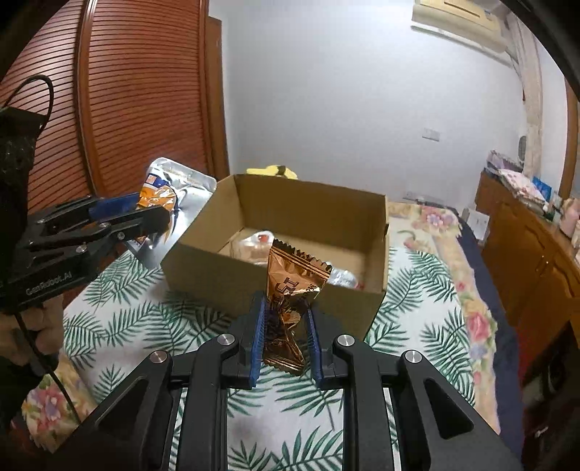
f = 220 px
Prompt: Estimate how far from the lens the open cardboard box at (x=308, y=232) is. Report lengths in m.
Response: Its depth is about 0.45 meters.

Prompt: Quick one: depth of pixel (x=275, y=152) in m?
Response: The camera is 2.08 meters from pixel (x=275, y=152).

Prompt: i need the depth for the copper-coloured candy wrapper at (x=290, y=290)
Report lengths in m.
Response: Estimated at 0.10 meters.

